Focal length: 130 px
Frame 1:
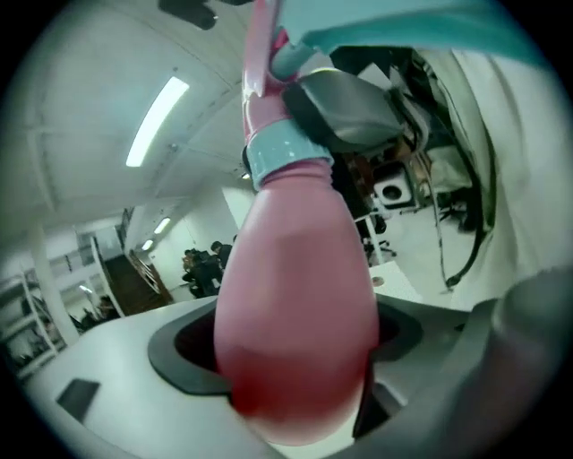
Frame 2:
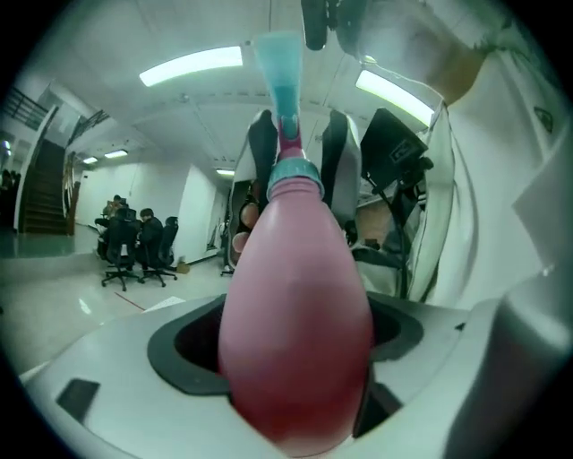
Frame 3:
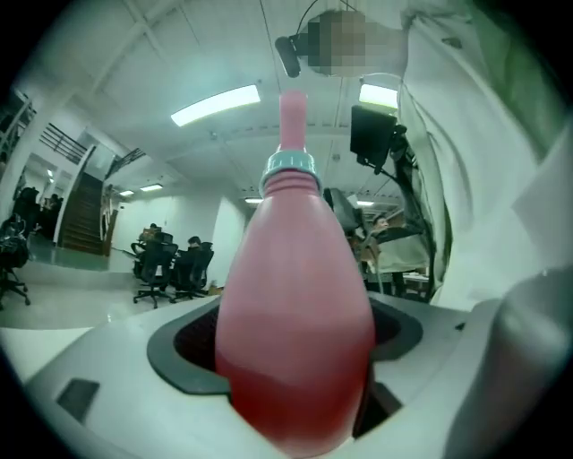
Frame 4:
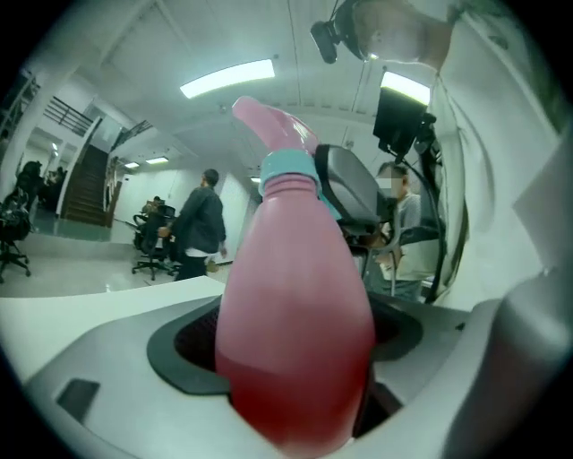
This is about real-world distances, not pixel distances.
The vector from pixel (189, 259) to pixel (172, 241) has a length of 21.1 centimeters.
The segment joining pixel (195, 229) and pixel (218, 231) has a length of 19.7 centimeters.
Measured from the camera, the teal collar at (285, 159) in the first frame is 6.1 centimeters away.
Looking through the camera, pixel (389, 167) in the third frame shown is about 235.1 centimeters away.
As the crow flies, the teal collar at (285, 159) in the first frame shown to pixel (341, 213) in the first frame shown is 3.7 centimeters.
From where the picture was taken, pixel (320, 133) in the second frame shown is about 181.5 centimeters away.
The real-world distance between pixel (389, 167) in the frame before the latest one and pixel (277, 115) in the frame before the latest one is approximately 247.3 centimeters.
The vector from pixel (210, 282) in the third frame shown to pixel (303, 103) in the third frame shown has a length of 297.2 centimeters.
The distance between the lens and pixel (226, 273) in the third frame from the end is 287.2 centimeters.
